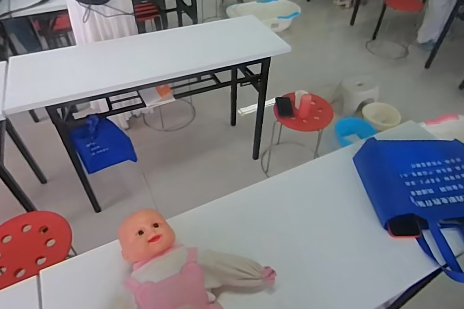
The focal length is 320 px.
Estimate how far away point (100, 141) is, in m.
1.420
